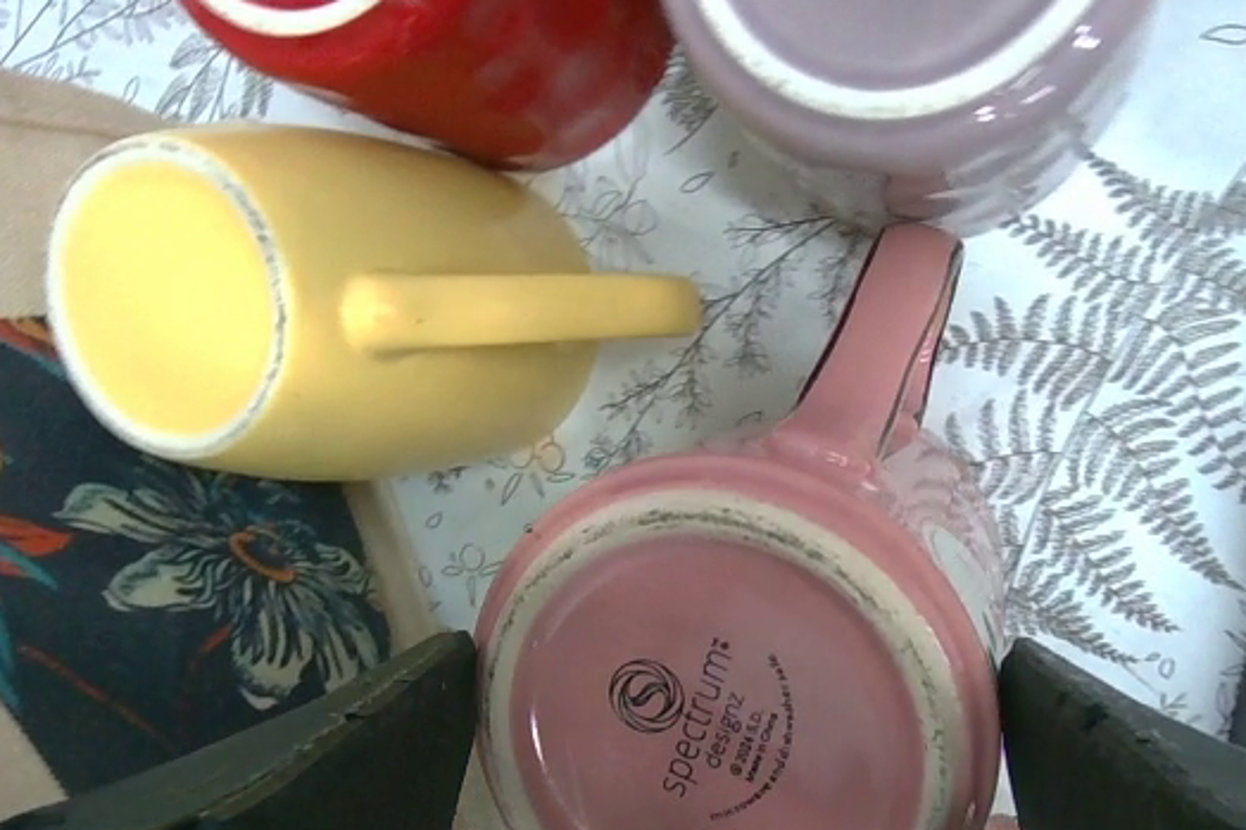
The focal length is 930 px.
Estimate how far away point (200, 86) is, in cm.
27.0
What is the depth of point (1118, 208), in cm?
21.4
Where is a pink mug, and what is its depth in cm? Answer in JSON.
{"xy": [743, 747], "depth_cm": 13.3}
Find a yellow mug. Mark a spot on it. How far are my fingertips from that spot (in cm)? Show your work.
Where the fingertips would meet: at (733, 662), depth ≈ 14.9 cm
Yellow mug: at (315, 307), depth ≈ 16.2 cm
Forward = object depth - fingertip depth = 16.2 - 14.9 = 1.3 cm
Right of the fingertips ≈ -7.4 cm
Down from the fingertips ≈ -6.0 cm
Total distance = √(forward² + right² + down²) = √(1.3² + (-7.4)² + (-6.0)²) = 9.6 cm
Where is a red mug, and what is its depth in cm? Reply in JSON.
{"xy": [433, 46], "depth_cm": 17.7}
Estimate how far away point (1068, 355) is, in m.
0.223
